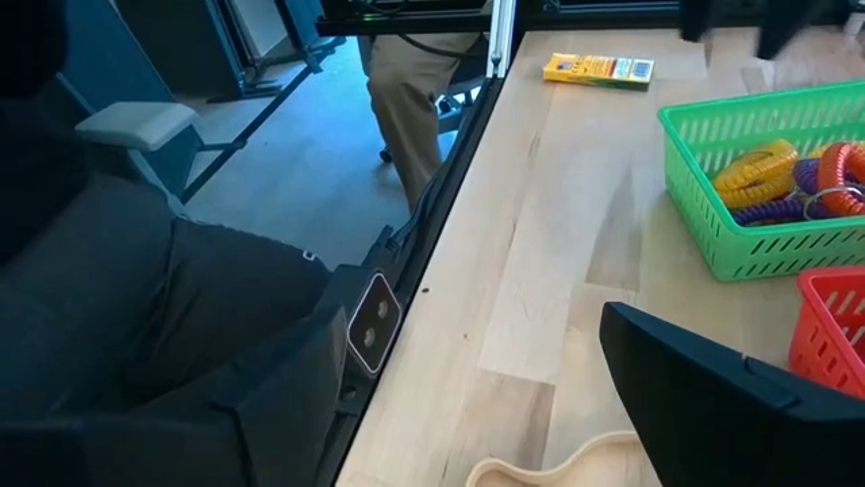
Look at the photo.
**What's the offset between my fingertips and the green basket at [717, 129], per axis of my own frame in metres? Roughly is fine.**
right 0.17 m, then up 0.03 m, then forward 0.20 m

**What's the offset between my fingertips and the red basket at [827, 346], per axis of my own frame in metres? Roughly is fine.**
right 0.15 m, then down 0.05 m, then forward 0.05 m

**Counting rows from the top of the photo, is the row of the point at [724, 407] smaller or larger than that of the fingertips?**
larger

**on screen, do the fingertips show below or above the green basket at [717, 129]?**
below

